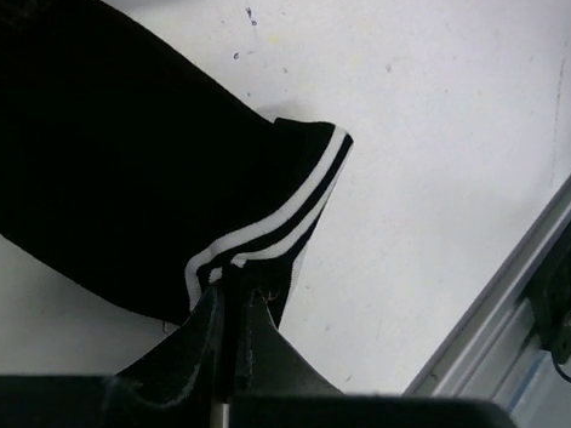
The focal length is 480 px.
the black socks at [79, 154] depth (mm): 130
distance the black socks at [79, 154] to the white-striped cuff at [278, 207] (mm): 61
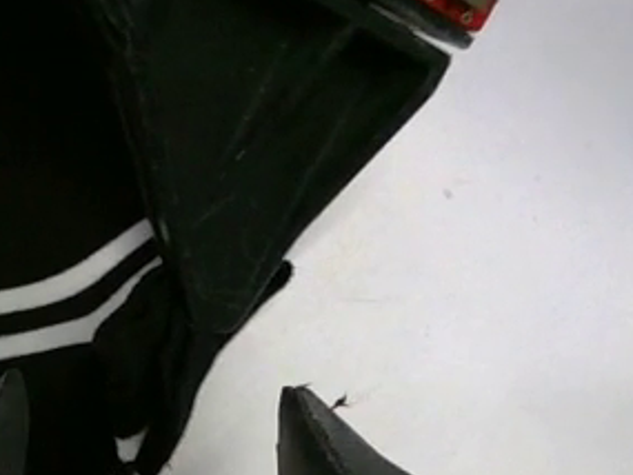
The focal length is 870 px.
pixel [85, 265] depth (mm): 204
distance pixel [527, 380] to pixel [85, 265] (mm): 162
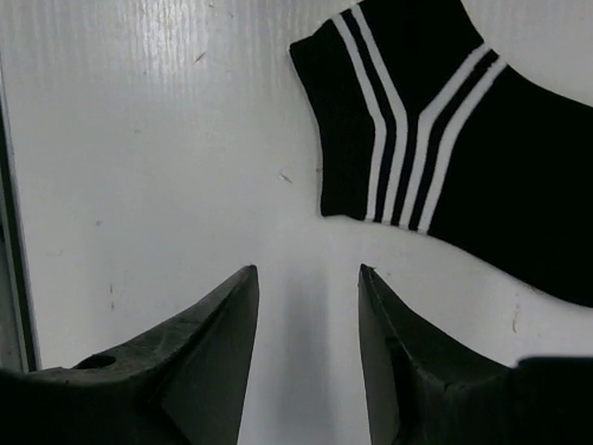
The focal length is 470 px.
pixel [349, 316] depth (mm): 209
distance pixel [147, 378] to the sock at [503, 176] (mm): 174
